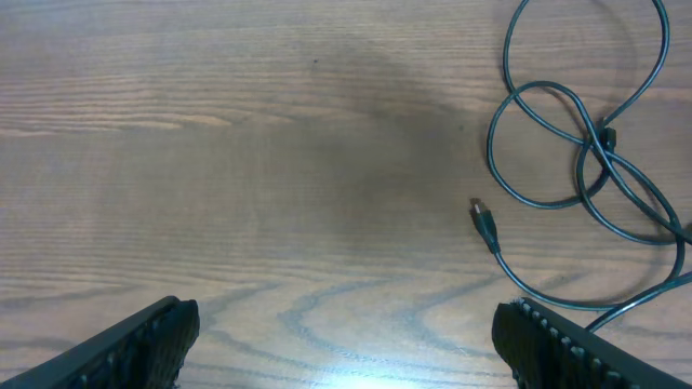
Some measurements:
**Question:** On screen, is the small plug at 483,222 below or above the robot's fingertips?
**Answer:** above

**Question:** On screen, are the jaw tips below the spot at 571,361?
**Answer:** no

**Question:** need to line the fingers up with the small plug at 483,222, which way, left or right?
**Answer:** right

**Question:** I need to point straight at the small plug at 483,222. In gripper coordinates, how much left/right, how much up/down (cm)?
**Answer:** 13.5 right, then 10.6 down

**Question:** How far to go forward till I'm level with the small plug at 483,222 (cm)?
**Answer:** 23.2

